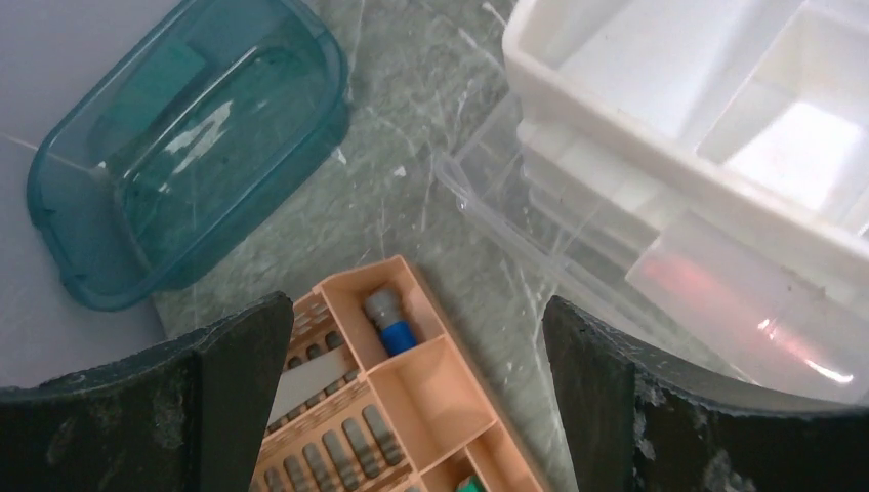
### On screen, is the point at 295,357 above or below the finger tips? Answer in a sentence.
In the photo, the point at 295,357 is below the finger tips.

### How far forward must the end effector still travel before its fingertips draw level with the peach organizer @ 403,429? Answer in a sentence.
The fingertips would draw level with the peach organizer @ 403,429 after a forward move of 2.3cm.

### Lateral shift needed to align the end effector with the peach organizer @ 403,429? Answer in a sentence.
For the fingers to line up with the peach organizer @ 403,429, the hand should shift 1.7cm left.

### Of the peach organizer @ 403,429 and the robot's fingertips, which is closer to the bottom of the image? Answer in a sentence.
The peach organizer @ 403,429 is nearer the bottom of the image than the robot's fingertips.

